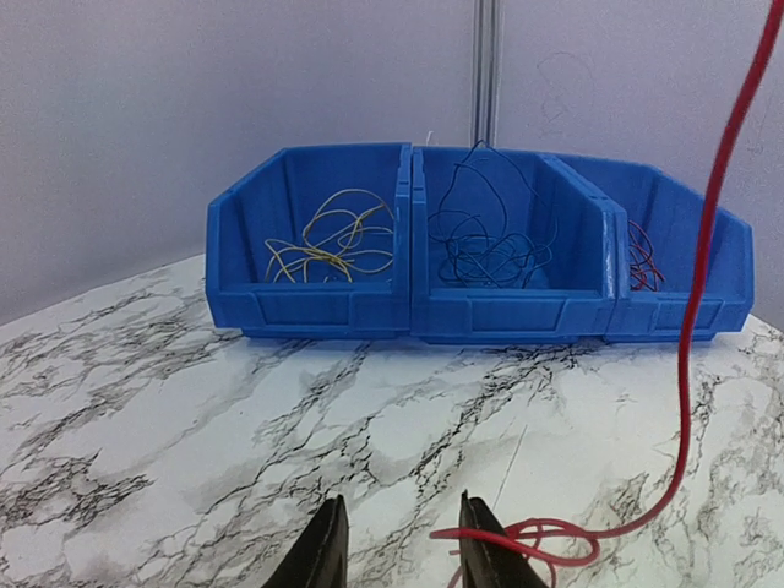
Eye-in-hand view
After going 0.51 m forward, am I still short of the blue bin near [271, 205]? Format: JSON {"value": false}
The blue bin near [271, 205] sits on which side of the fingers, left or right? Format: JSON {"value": "left"}
